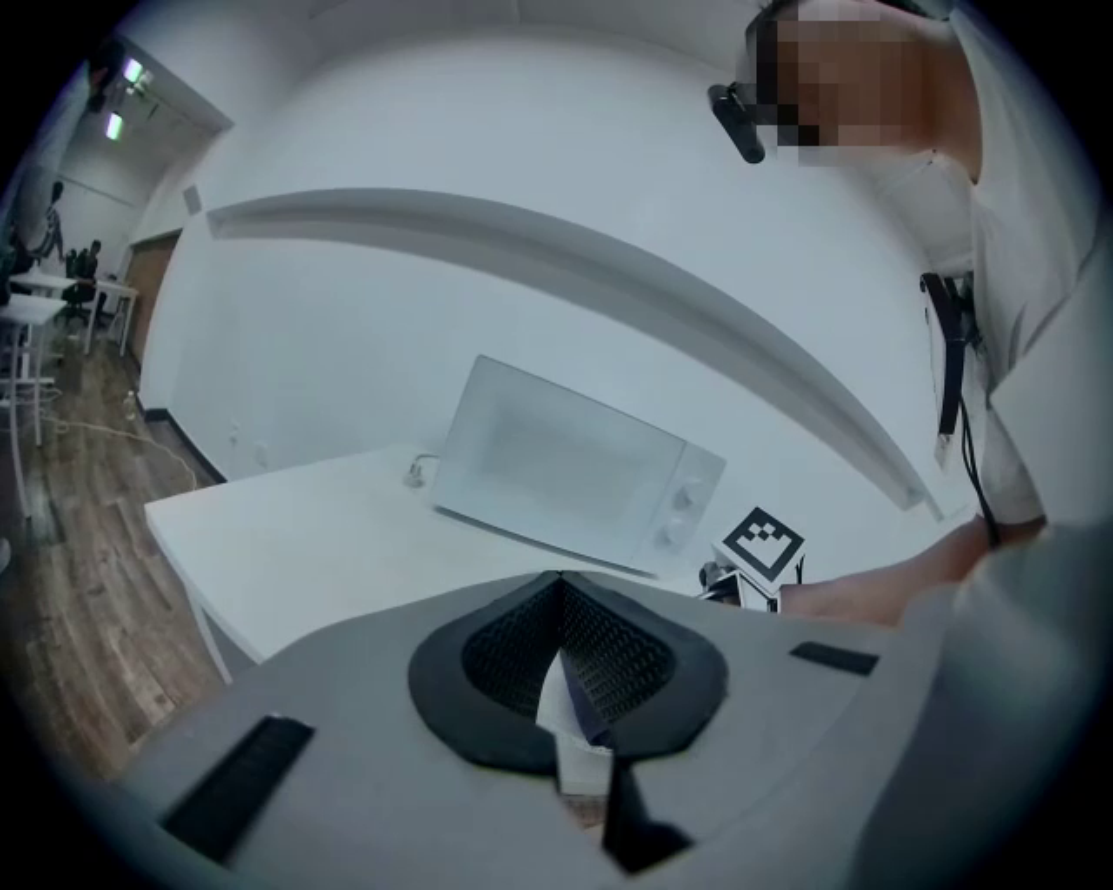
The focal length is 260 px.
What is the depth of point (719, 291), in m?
0.61
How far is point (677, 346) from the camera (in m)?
0.78
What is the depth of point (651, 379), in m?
0.80
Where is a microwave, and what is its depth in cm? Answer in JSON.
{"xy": [566, 461], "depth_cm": 39.5}
